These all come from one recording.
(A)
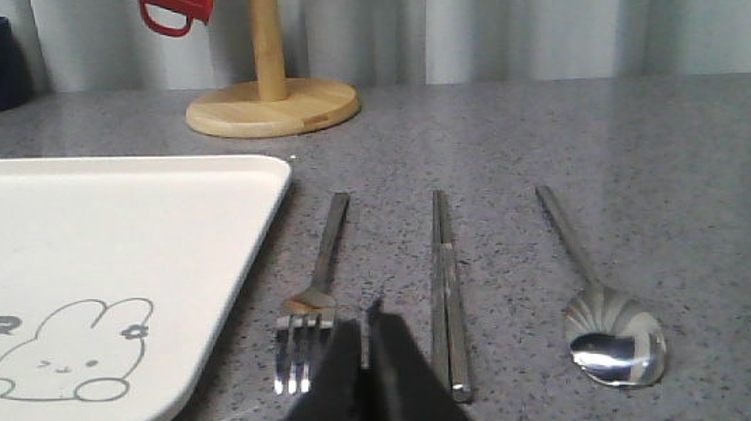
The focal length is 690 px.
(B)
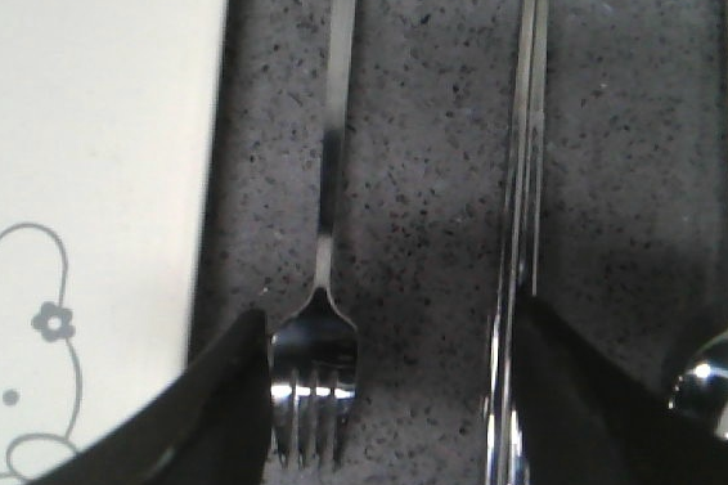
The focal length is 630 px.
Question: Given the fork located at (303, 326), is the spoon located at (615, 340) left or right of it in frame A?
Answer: right

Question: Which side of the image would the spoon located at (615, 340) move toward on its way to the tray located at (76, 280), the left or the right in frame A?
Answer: left

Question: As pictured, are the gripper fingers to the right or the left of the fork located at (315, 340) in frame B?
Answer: right

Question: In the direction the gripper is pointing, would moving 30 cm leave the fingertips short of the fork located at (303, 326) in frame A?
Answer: no

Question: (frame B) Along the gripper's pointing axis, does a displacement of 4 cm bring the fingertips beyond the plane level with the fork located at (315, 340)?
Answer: no

